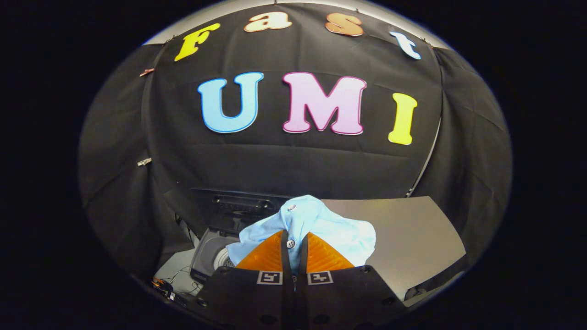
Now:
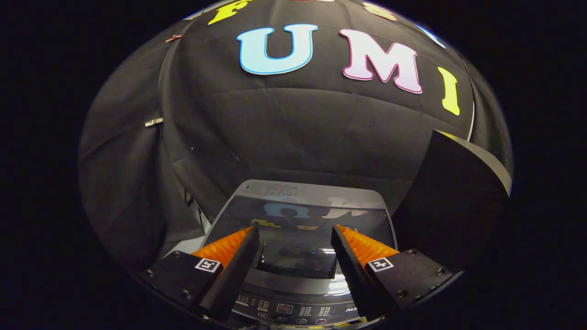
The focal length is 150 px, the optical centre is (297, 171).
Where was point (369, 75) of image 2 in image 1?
[307, 126]
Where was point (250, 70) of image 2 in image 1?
[212, 128]
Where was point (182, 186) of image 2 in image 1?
[172, 210]
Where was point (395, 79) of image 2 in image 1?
[333, 125]
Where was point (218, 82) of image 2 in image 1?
[189, 135]
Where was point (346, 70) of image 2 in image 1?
[285, 125]
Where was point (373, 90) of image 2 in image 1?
[310, 140]
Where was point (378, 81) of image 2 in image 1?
[315, 131]
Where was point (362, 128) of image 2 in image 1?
[301, 172]
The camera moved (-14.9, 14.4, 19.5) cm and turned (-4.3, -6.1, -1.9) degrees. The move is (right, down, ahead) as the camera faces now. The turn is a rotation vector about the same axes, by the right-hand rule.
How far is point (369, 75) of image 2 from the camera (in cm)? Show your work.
Same point in image 1: (307, 126)
Lens distortion: too large to triangulate
Depth by eye ≈ 38.8 cm
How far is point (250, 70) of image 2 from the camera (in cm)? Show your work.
Same point in image 1: (212, 128)
Lens distortion: too large to triangulate
Depth by eye ≈ 41.6 cm
